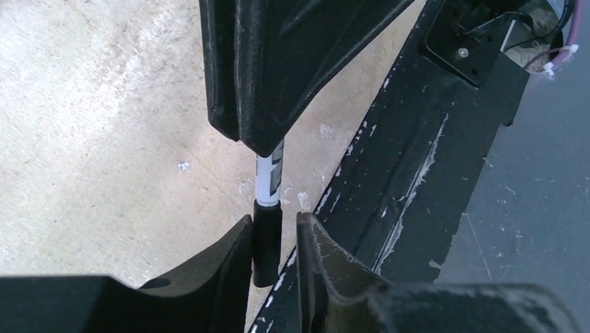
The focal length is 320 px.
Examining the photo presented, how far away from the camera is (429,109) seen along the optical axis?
275 mm

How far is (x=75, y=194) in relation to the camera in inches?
8.02

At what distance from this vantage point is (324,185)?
0.25 meters

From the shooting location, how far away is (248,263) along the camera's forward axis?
123mm

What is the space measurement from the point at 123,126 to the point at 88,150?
2.6 centimetres

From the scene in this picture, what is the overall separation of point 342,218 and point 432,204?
7.7 centimetres

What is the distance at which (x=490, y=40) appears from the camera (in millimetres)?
292

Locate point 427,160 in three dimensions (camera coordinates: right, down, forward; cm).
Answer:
(11.0, -0.5, 26.6)

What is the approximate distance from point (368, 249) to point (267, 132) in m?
0.17

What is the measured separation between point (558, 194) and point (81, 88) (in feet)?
1.32

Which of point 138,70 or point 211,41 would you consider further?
point 138,70

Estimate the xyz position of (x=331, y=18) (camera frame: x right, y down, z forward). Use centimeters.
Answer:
(1.1, -4.4, 9.5)

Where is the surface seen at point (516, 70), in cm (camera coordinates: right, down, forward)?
(21.1, -9.2, 30.3)

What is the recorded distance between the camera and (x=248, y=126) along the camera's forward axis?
9.5cm

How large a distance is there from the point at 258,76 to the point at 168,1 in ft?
0.64

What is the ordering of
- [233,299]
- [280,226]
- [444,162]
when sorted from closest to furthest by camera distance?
[233,299] → [280,226] → [444,162]

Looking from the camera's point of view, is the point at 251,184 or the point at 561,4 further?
the point at 561,4

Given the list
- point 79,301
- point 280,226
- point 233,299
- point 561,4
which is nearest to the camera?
point 79,301

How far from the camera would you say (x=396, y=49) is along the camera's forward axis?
28.1 centimetres

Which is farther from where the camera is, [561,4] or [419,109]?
[561,4]

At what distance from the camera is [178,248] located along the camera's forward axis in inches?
8.43

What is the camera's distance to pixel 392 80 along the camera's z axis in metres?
0.27
